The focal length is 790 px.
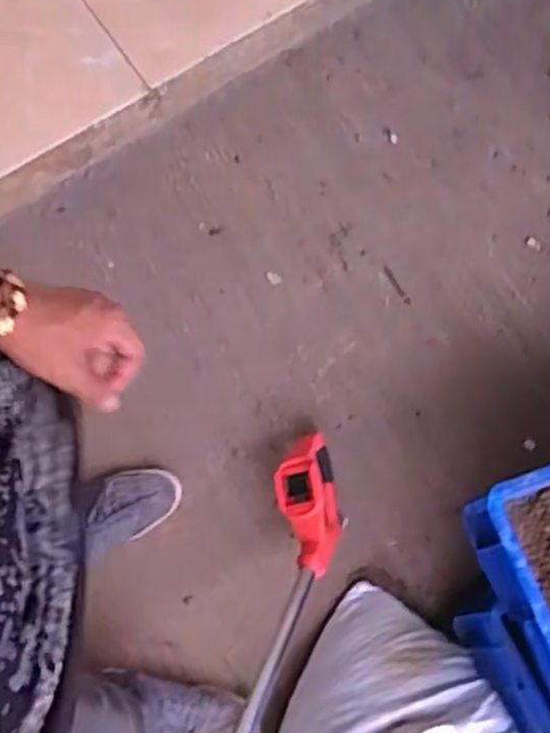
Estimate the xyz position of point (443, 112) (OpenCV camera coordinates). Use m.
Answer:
(0.334, -0.499, 1.517)

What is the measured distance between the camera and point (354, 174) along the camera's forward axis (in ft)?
4.911

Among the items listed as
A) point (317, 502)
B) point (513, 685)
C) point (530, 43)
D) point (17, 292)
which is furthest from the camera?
point (530, 43)

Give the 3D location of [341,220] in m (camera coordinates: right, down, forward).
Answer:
(0.130, -0.275, 1.470)

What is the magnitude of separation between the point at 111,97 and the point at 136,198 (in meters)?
0.183

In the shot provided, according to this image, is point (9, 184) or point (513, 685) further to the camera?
point (9, 184)

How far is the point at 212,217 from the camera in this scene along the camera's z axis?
147.3 cm

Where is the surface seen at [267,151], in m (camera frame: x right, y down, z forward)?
(-0.009, -0.408, 1.493)

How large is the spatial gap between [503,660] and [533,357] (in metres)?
0.563

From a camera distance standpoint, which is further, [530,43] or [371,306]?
[530,43]

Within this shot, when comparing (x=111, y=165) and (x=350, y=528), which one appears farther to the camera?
(x=111, y=165)

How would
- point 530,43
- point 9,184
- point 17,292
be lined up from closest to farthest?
1. point 17,292
2. point 9,184
3. point 530,43

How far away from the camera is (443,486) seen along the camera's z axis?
1347mm

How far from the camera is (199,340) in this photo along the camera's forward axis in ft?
4.626

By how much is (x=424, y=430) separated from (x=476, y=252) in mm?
369

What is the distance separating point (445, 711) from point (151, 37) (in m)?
1.235

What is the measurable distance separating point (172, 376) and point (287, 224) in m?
0.352

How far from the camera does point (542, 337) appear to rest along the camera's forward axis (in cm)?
143.0

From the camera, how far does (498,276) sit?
4.809 ft

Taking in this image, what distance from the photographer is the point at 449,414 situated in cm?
138.2

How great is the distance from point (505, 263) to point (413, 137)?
11.98 inches

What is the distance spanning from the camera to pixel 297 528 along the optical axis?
1.236m

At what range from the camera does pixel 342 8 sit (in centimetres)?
152.2
